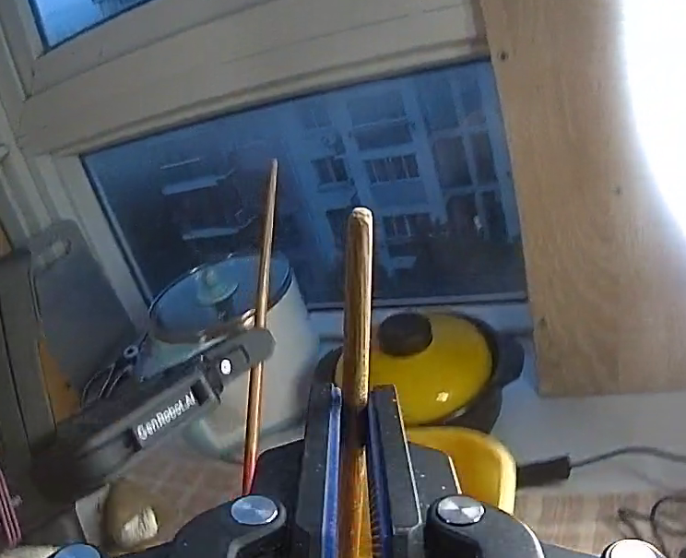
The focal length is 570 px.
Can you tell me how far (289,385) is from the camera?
1.952 ft

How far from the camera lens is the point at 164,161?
72.2cm

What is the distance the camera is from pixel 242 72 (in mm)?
541

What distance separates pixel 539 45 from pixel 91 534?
44.1 cm

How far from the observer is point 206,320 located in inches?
22.18

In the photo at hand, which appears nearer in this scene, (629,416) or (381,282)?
(629,416)

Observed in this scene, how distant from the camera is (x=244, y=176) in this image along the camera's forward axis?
2.273 ft

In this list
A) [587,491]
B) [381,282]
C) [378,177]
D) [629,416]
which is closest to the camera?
[587,491]

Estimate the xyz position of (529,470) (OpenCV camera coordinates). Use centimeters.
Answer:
(15.9, 16.6, 45.1)

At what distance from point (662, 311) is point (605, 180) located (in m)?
0.136

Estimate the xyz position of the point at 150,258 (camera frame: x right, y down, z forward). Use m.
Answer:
(-0.293, -0.029, 0.832)

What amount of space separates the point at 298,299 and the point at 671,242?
37.9 cm

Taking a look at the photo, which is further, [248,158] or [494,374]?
[248,158]

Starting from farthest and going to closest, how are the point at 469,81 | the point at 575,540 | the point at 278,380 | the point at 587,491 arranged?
the point at 278,380 → the point at 469,81 → the point at 587,491 → the point at 575,540

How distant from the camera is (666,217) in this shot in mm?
423

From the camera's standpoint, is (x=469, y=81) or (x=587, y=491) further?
(x=469, y=81)

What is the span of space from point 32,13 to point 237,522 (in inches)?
30.36

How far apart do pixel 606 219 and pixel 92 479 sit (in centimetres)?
42.7

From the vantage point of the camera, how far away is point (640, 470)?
42.2 cm

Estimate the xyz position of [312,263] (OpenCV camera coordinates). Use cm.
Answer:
(-4.0, -2.0, 72.9)

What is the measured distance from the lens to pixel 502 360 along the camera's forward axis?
1.625 ft

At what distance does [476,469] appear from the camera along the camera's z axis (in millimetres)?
341

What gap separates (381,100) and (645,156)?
281 mm
